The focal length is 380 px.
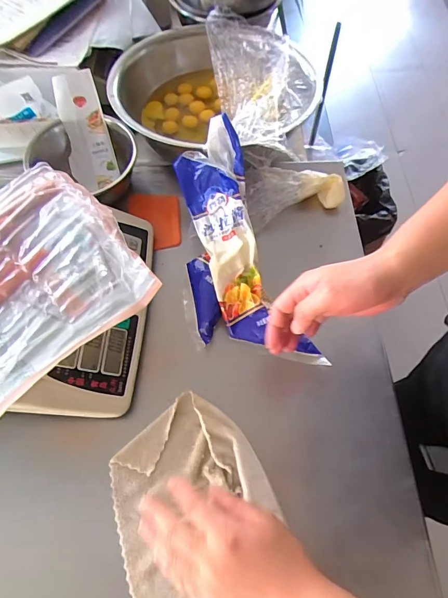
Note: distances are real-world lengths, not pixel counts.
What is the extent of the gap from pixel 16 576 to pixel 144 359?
338mm

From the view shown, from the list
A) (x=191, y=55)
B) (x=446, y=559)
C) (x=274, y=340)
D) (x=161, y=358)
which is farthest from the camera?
(x=446, y=559)

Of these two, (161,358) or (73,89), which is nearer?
(161,358)

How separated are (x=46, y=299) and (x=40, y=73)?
0.528 meters

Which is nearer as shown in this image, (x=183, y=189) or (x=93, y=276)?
(x=93, y=276)

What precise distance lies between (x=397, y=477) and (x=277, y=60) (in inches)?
30.70

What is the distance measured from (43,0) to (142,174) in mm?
446

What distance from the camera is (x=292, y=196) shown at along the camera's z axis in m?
0.699

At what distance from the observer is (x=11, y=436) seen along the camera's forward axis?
615 mm

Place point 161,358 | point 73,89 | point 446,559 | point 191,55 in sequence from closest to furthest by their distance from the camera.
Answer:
point 161,358 < point 73,89 < point 191,55 < point 446,559

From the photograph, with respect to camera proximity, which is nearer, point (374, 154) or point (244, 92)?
point (244, 92)

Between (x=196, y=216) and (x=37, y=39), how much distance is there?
0.509 metres

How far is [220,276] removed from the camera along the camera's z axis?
1.942ft

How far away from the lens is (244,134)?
0.631 metres

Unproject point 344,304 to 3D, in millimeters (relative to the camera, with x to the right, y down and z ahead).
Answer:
(120, 5, 384)

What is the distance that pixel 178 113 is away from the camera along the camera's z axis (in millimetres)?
815

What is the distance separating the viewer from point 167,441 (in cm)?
53.4

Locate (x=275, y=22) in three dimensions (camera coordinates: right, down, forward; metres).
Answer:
(0.140, -0.752, 1.041)

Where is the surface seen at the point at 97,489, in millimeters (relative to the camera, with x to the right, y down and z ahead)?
(-205, 309, 623)

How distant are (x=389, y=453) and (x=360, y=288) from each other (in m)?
0.307

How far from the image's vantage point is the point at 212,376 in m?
0.589

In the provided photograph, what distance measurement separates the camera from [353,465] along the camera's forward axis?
21.65 inches

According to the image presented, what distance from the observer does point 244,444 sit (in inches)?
20.51
